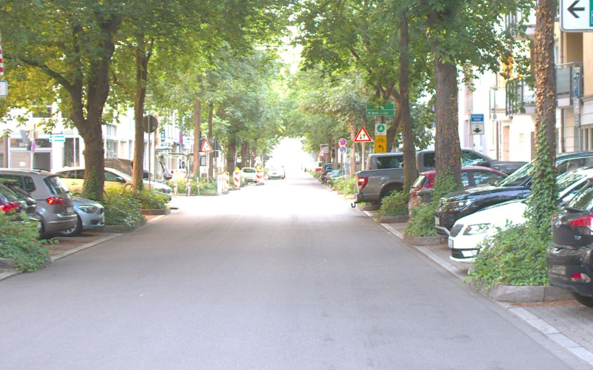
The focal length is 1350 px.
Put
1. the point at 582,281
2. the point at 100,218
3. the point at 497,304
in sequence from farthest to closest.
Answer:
the point at 100,218 → the point at 497,304 → the point at 582,281

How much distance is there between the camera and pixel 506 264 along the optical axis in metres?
15.9

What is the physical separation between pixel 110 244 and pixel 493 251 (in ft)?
37.8

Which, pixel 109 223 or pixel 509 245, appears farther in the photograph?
pixel 109 223

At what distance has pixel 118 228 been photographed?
110 feet

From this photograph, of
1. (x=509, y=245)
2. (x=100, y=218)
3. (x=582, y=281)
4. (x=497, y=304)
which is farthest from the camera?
(x=100, y=218)

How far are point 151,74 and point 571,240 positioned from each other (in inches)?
1287

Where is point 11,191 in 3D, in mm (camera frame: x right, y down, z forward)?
(-5035, 112, 23790)

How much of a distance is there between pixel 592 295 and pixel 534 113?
3644 cm

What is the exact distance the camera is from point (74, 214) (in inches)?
1134

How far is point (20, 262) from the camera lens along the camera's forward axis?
805 inches

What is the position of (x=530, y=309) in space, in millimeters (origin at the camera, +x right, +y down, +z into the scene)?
(2598, 1370, 14968)

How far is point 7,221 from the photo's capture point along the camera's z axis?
72.1 feet

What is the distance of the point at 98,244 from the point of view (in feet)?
91.5

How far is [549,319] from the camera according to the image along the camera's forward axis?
13907mm

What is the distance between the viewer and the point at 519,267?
15793mm

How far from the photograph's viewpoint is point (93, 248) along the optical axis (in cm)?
2658

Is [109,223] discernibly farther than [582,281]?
Yes

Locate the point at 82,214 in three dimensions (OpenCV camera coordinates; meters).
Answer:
(-4.67, 0.65, 29.44)

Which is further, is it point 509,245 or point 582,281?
point 509,245

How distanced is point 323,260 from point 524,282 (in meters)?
7.33

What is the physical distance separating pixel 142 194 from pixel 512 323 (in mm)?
25135

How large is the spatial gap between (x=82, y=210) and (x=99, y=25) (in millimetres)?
4007
